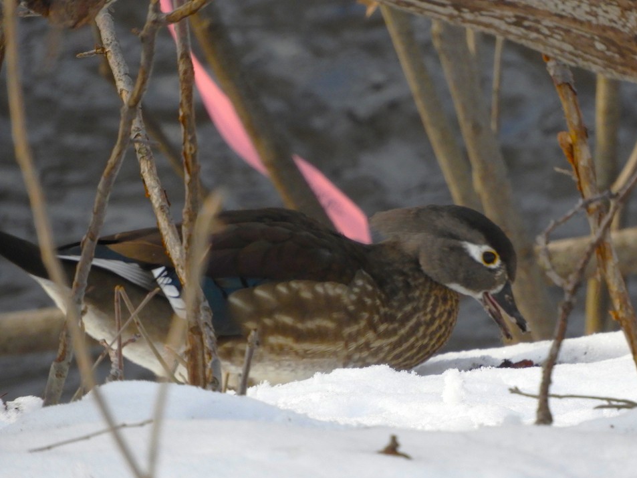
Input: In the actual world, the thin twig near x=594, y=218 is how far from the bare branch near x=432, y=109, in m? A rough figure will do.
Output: About 0.6m.
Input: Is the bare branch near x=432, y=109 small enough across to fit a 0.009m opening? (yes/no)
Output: No.
